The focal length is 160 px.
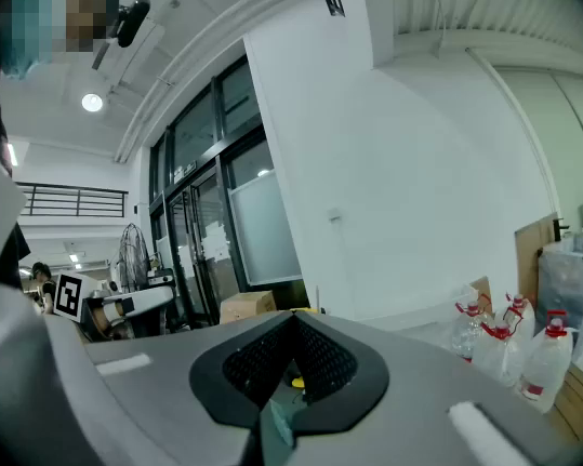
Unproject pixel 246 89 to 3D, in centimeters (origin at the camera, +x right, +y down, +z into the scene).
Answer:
(-72.4, -224.2, 200.7)

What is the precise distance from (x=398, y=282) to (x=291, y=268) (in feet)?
3.399

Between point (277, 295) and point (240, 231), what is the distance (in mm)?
941

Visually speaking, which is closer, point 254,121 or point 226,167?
point 254,121

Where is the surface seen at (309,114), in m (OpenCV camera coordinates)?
(0.152, -1.020, 1.208)

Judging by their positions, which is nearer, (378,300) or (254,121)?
(378,300)

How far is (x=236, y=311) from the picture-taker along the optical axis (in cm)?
138.8

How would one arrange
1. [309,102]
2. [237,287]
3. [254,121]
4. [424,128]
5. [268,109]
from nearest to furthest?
1. [424,128]
2. [309,102]
3. [268,109]
4. [254,121]
5. [237,287]

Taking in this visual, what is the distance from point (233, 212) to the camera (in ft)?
6.619

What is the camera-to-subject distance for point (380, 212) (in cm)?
103.2

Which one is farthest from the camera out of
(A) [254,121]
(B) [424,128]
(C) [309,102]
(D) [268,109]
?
(A) [254,121]

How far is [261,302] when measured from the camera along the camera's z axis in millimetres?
1395

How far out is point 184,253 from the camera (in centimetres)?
250.9

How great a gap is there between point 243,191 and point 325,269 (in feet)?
4.519

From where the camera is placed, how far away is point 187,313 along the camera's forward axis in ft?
8.211

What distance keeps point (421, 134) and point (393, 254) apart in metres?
0.895

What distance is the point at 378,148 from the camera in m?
1.008

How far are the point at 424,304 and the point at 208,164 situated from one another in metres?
2.898

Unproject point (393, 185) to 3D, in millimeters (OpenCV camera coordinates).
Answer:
(697, -327, 984)

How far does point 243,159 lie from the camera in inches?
78.35

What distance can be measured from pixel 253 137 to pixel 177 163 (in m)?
2.041

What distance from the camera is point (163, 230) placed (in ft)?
9.545

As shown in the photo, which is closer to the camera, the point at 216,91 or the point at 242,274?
the point at 242,274
